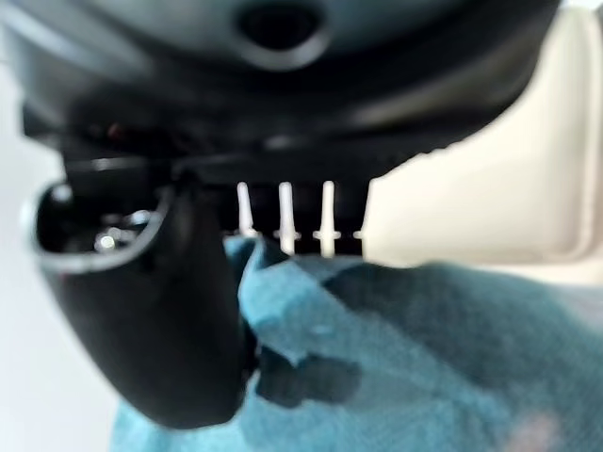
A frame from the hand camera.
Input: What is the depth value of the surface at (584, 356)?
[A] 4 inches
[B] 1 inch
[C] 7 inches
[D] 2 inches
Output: A
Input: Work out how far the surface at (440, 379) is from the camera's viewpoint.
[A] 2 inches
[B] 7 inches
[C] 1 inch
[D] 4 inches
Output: D
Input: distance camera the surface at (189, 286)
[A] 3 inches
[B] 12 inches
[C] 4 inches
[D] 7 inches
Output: A
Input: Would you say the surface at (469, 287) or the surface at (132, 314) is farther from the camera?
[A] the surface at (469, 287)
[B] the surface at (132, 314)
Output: A
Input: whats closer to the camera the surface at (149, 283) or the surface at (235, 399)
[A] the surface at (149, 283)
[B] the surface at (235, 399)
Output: A
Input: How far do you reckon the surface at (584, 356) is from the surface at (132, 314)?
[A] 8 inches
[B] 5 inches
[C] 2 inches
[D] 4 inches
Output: B
